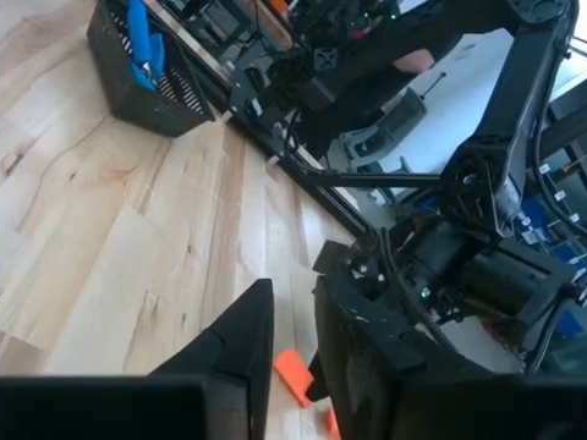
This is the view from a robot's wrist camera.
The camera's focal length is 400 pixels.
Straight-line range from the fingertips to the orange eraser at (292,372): 0.291 m.
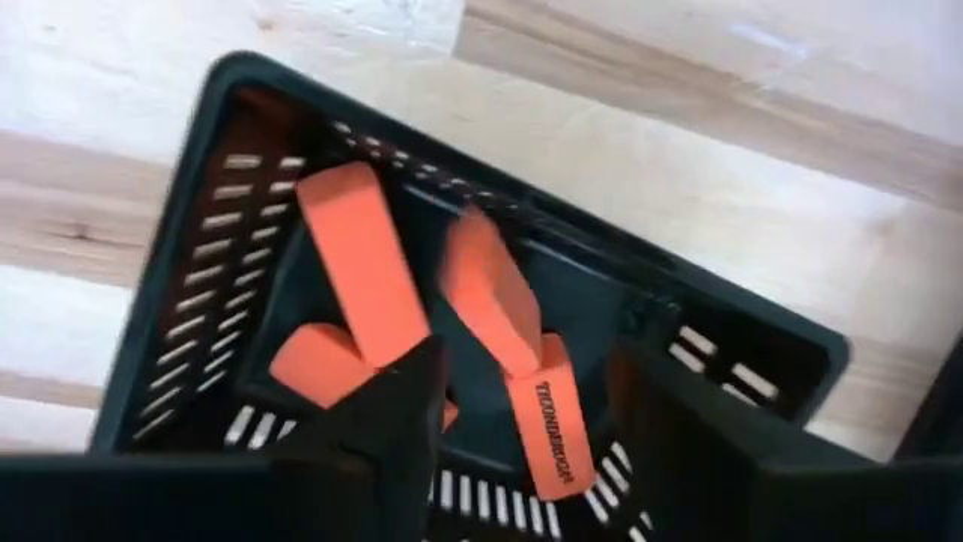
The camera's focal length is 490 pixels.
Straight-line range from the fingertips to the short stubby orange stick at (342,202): 0.065 m.
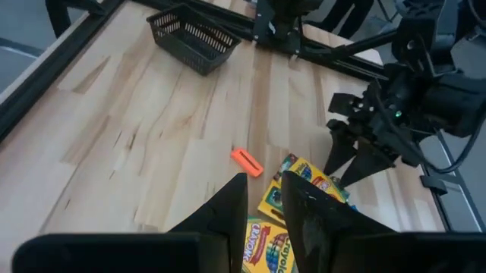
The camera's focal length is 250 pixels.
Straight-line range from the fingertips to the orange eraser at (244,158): 0.292 m.
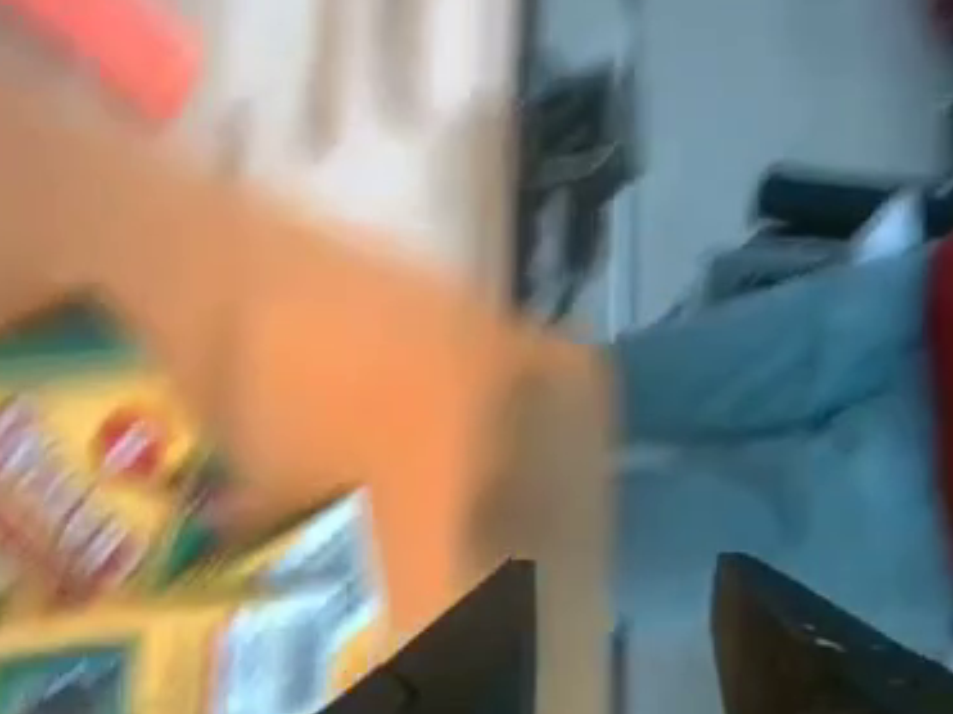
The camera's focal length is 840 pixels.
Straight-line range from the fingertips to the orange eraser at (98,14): 0.213 m.
